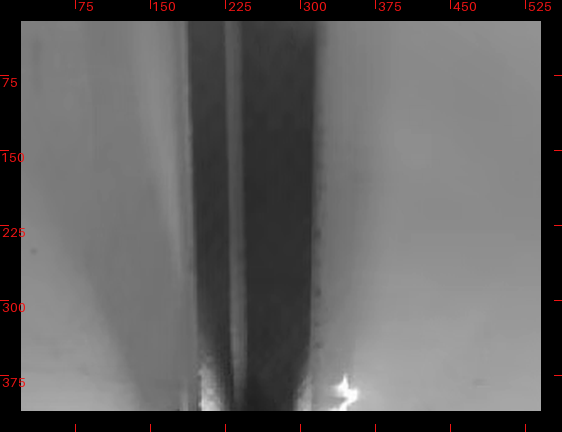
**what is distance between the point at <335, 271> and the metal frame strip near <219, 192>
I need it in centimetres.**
2.0

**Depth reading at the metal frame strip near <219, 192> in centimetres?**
11.4

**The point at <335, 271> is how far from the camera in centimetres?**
11.8

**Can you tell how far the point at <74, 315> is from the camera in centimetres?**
11.8

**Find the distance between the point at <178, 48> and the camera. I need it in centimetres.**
10.8

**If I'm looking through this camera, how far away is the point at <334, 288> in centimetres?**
11.9

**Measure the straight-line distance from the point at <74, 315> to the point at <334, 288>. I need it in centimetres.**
3.8

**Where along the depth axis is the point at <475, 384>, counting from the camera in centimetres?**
12.4

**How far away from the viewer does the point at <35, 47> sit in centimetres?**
10.7

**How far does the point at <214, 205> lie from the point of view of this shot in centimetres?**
11.4

